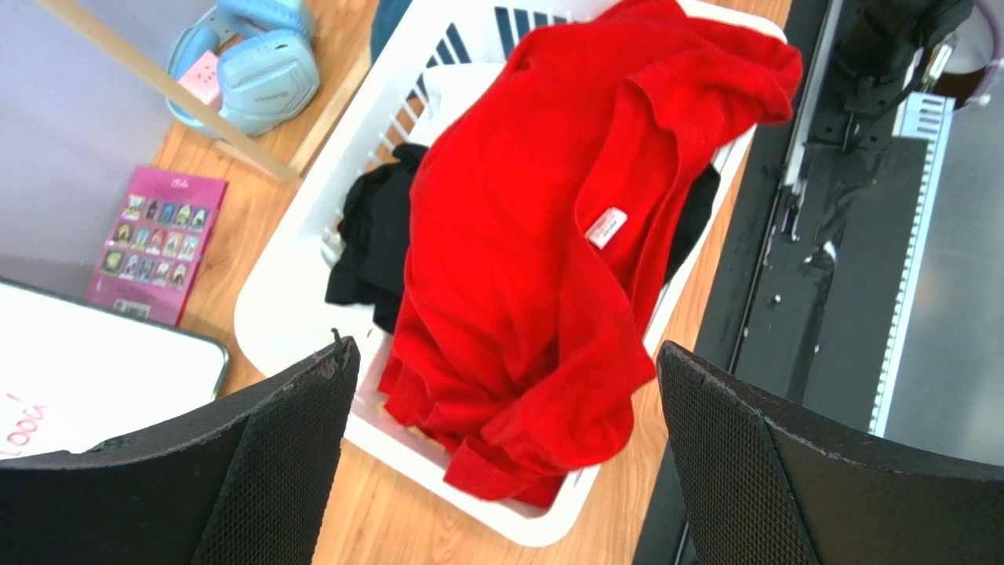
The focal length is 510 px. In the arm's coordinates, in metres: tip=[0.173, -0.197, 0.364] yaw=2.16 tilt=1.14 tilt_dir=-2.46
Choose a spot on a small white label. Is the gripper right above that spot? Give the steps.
Small white label: pixel (612, 220)
Going straight down, the gripper lands at: (556, 383)
Gap right in the picture ≈ 0.033 m
Gap up in the picture ≈ 0.105 m
Picture right, in the arm's axes = (cos(yaw), sin(yaw)) = (cos(2.16), sin(2.16)) = (-0.556, 0.831)
Picture up, in the arm's axes = (-sin(yaw), cos(yaw)) = (-0.831, -0.556)
Move = gap right · picture right + gap up · picture up = 0.033 · (-0.556, 0.831) + 0.105 · (-0.831, -0.556) = (-0.106, -0.031) m
New position = tip + move = (0.173, -0.197) + (-0.106, -0.031) = (0.067, -0.228) m
Distance to move = √((-0.106)² + (-0.031)²) = 0.110 m
Lined up (within 0.02 m)? 0.110 ≥ 0.02, so no
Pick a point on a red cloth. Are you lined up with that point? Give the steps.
Red cloth: pixel (629, 91)
Going straight down, the gripper lands at: (556, 383)
Gap right in the picture ≈ 0.048 m
Gap up in the picture ≈ 0.190 m
Picture right, in the arm's axes = (cos(yaw), sin(yaw)) = (cos(2.16), sin(2.16)) = (-0.556, 0.831)
Picture up, in the arm's axes = (-sin(yaw), cos(yaw)) = (-0.831, -0.556)
Move = gap right · picture right + gap up · picture up = 0.048 · (-0.556, 0.831) + 0.190 · (-0.831, -0.556) = (-0.185, -0.066) m
New position = tip + move = (0.173, -0.197) + (-0.185, -0.066) = (-0.012, -0.263) m
Distance to move = √((-0.185)² + (-0.066)²) = 0.196 m
Lined up (within 0.02 m)? 0.196 ≥ 0.02, so no
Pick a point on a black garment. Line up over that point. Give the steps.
Black garment: pixel (695, 214)
Going straight down, the gripper lands at: (556, 383)
Gap right in the picture ≈ 0.085 m
Gap up in the picture ≈ 0.109 m
Picture right, in the arm's axes = (cos(yaw), sin(yaw)) = (cos(2.16), sin(2.16)) = (-0.556, 0.831)
Picture up, in the arm's axes = (-sin(yaw), cos(yaw)) = (-0.831, -0.556)
Move = gap right · picture right + gap up · picture up = 0.085 · (-0.556, 0.831) + 0.109 · (-0.831, -0.556) = (-0.138, 0.010) m
New position = tip + move = (0.173, -0.197) + (-0.138, 0.010) = (0.035, -0.187) m
Distance to move = √((-0.138)² + 0.010²) = 0.138 m
Lined up to begin with (within 0.02 m)? 0.138 ≥ 0.02, so no
